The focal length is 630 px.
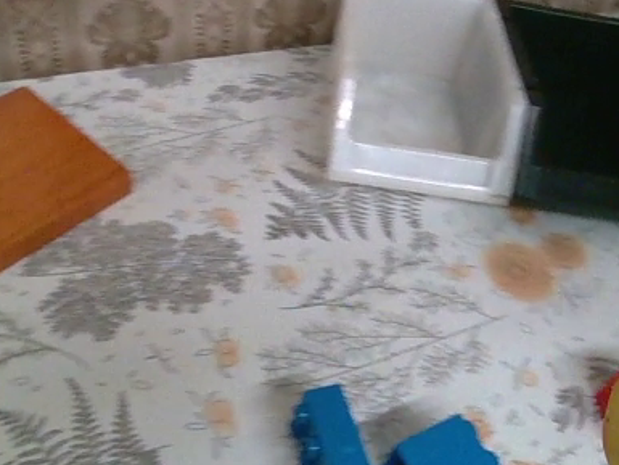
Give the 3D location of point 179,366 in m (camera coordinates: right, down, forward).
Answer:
(-0.069, 0.070, 0.332)

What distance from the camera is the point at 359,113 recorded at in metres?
0.495

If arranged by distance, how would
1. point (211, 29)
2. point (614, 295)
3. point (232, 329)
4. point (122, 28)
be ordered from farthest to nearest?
point (211, 29)
point (122, 28)
point (614, 295)
point (232, 329)

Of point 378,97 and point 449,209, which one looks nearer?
point 449,209

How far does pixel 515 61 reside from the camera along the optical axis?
0.437 m

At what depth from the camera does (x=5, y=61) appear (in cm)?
46.5

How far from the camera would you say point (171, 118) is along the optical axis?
18.10 inches

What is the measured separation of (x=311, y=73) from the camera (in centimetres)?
52.5

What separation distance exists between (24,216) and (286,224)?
160 mm

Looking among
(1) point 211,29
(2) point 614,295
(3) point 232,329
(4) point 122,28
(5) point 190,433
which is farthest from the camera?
(1) point 211,29

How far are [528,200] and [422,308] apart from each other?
4.21 inches

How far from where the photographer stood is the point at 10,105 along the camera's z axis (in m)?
0.417

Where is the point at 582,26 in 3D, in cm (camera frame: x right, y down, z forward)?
(21.8, -16.4, 49.6)

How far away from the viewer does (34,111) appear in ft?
1.364

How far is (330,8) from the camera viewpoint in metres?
0.551

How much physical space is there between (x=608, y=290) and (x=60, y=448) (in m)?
0.339

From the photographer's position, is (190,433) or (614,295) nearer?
(190,433)

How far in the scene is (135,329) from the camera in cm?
34.2

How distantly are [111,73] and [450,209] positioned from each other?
0.283 meters

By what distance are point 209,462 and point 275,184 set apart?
193 millimetres

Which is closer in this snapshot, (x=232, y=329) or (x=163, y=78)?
(x=232, y=329)

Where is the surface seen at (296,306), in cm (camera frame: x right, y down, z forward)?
(-0.8, 4.2, 36.8)

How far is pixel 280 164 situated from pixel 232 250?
0.087 metres
